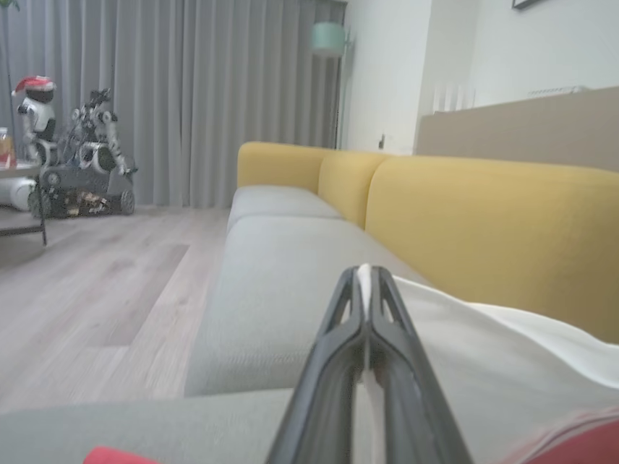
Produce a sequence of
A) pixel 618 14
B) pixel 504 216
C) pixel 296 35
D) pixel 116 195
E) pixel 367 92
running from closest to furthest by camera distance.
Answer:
pixel 504 216 < pixel 618 14 < pixel 367 92 < pixel 116 195 < pixel 296 35

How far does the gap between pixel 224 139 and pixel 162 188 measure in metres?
0.738

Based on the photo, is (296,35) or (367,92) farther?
(296,35)

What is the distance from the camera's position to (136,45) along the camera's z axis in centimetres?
328.5

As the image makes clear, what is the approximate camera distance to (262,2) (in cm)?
335.3

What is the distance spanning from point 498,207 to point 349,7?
3285 millimetres

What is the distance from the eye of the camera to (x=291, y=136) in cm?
361.8

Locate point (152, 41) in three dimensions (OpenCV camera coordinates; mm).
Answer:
(-1335, -1644, 3298)

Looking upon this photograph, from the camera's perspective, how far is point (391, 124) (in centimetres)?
217.0

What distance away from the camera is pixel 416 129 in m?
1.851

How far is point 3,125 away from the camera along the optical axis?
3222mm

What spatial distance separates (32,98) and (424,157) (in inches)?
124.53

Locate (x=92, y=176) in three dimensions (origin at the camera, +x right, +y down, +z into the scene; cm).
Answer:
(-165.7, -42.4, 298.9)

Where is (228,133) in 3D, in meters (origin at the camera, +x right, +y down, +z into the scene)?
(-0.752, -0.932, 3.533)

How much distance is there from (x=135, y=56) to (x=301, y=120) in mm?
1497

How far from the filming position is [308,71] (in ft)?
11.569

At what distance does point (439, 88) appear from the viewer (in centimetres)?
177.8

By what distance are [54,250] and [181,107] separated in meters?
1.841

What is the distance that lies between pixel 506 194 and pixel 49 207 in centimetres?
303.4

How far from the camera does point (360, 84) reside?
2.873 m

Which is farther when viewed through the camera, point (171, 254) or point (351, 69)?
point (351, 69)

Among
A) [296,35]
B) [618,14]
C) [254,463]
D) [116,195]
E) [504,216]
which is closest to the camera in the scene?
[254,463]

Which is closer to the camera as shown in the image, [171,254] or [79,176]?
[171,254]
